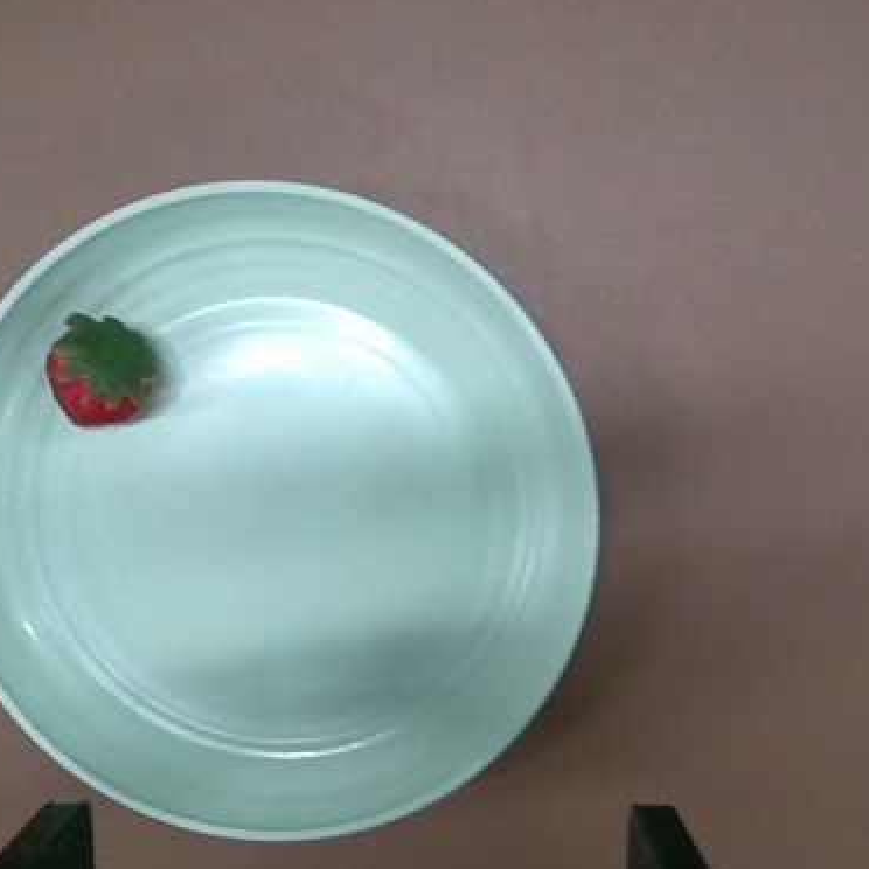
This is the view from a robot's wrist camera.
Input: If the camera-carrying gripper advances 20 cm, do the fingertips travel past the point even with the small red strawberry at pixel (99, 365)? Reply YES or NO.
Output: YES
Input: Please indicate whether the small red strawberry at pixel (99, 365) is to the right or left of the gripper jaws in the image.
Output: left
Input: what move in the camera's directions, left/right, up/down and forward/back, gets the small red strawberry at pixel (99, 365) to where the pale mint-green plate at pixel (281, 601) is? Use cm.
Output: right 4.8 cm; down 7.2 cm; forward 3.0 cm
